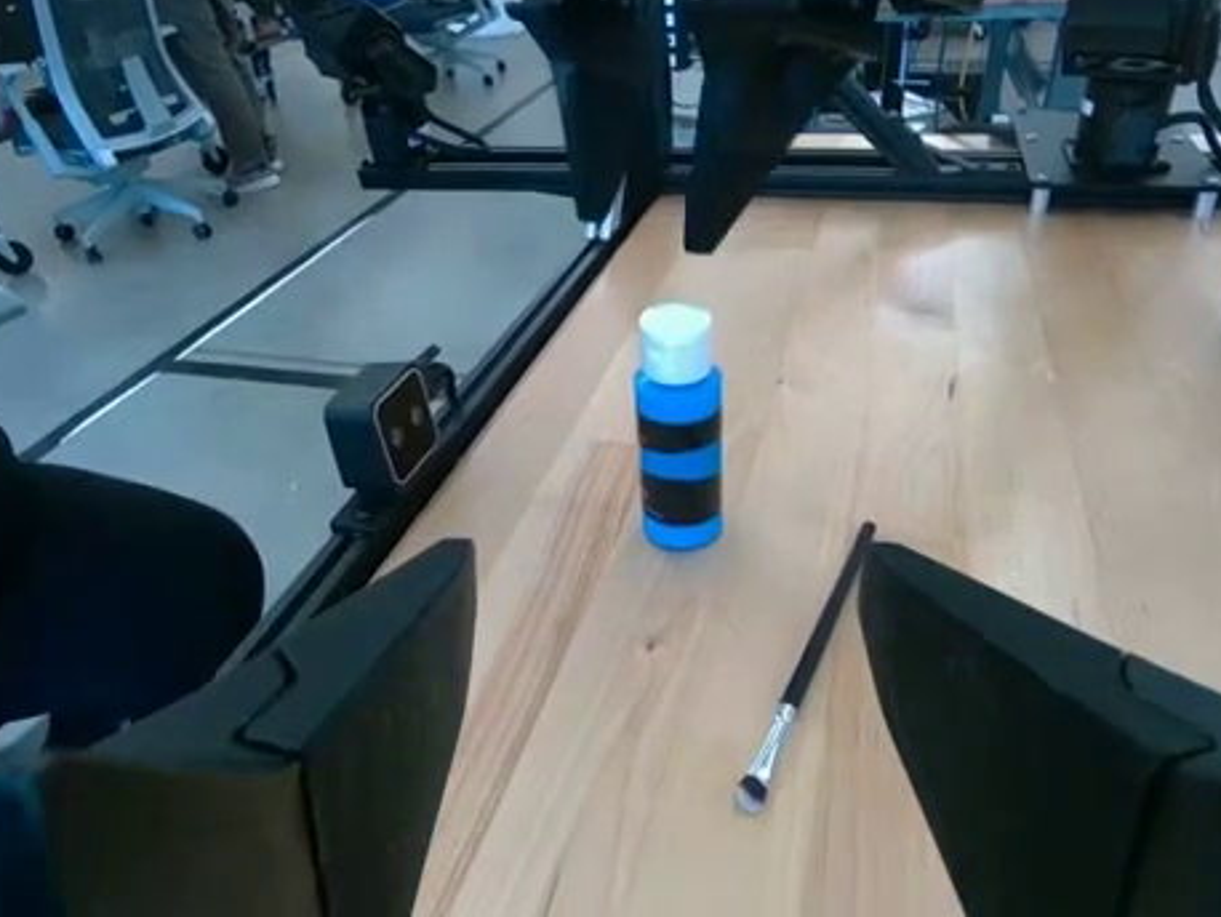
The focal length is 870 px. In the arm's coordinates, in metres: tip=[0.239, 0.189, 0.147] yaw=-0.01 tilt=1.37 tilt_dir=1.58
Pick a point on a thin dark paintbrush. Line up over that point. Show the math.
Thin dark paintbrush: pixel (806, 675)
Going straight down, the gripper lands: below the image
Gap right in the image ≈ 0.045 m
Gap up in the image ≈ 0.124 m
Image right, in the arm's axes = (cos(yaw), sin(yaw)) = (cos(-0.01), sin(-0.01)) = (1.000, -0.010)
Image up, in the arm's axes = (-sin(yaw), cos(yaw)) = (0.010, 1.000)
Move = gap right × image right + gap up × image up = 0.045 × (1.000, -0.010) + 0.124 × (0.010, 1.000) = (0.046, 0.124) m
Target = tip + move = (0.239, 0.189) + (0.046, 0.124) = (0.285, 0.313) m
Distance to move = √(0.046² + 0.124²) = 0.132 m
Lined up before the move (within 0.02 m)? 0.132 ≥ 0.02, so no
